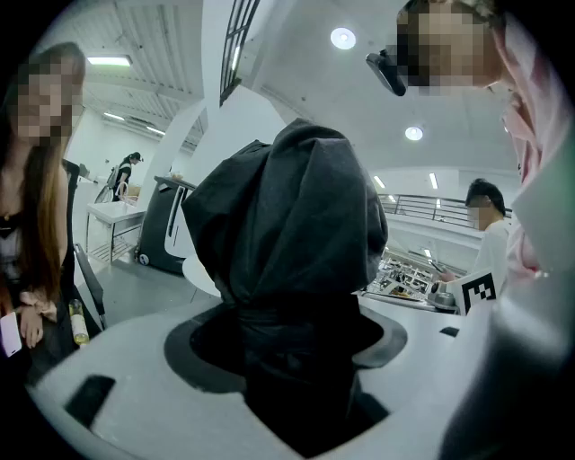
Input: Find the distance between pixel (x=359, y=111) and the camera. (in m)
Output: 3.518 m.
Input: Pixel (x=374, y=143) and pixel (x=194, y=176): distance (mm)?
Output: 6391 mm.
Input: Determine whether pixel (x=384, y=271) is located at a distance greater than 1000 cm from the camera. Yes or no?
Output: No.
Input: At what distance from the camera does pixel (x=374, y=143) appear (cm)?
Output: 451.8 cm.
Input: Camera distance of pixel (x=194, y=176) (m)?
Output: 2.275 m.
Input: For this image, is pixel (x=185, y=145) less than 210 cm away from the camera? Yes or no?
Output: No.
